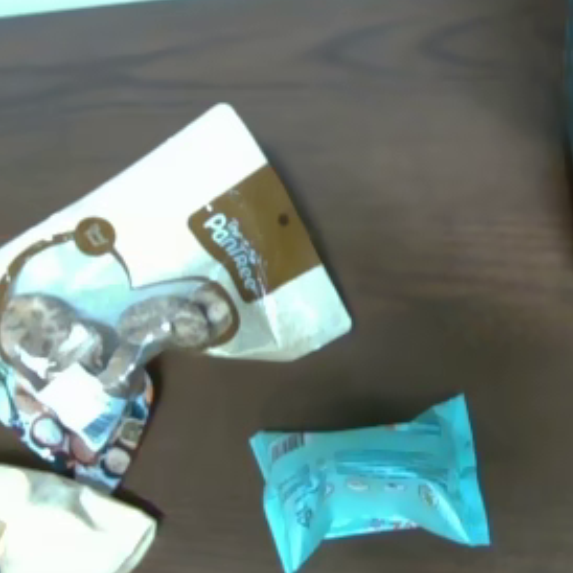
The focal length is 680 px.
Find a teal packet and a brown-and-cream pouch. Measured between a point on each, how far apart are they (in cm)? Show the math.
Teal packet: at (371, 482), depth ≈ 34.7 cm
Brown-and-cream pouch: at (208, 264), depth ≈ 41.9 cm
Offset across the image ≈ 15.1 cm
Depth offset = 41.9 - 34.7 = 7.2 cm
Distance = sqrt(offset across the image^2 + depth offset^2) = sqrt(15.1^2 + 7.2^2) = 16.7 cm
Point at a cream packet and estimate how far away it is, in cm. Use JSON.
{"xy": [49, 557], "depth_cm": 35.7}
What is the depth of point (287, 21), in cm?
59.2
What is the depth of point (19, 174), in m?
0.551
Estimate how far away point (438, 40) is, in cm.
55.2
